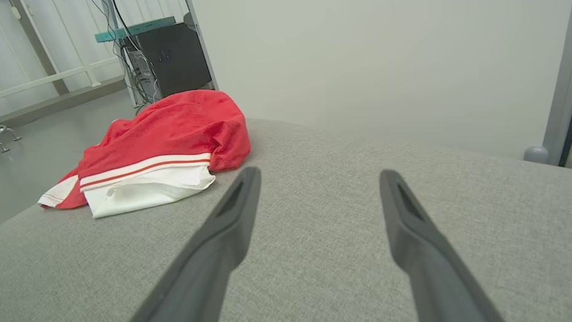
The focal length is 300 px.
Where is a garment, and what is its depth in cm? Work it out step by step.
Location: (144, 169)
Opposite edges: (49, 206), (243, 116)
Apparent size = √((243 − 49)² + (206 − 116)²) = 214 px
True size ≈ 27.9 cm
Distance = focal length × true size / apparent size = 300 × 27.9 / 214 = 39.1 cm
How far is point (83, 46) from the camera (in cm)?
250.0
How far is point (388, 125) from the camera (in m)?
0.73
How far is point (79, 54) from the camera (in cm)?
248.4
